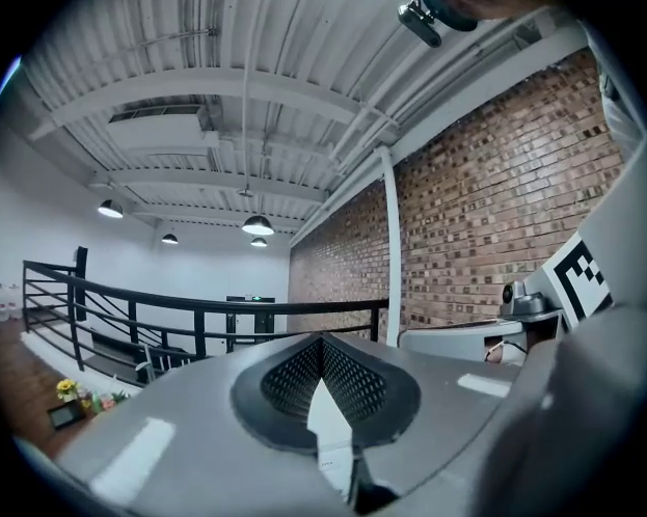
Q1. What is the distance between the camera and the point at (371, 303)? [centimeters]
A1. 139.0 cm

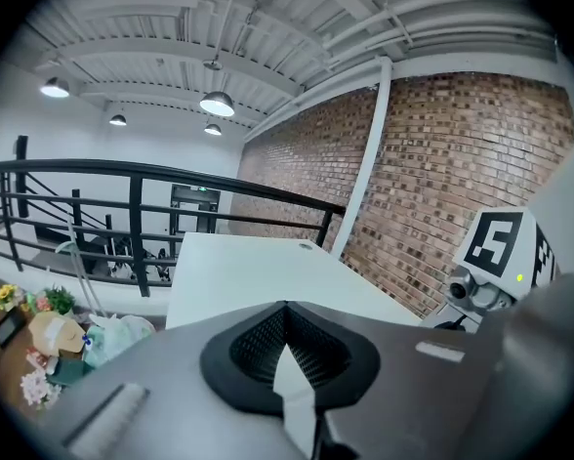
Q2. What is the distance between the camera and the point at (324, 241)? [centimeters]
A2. 163.4 cm

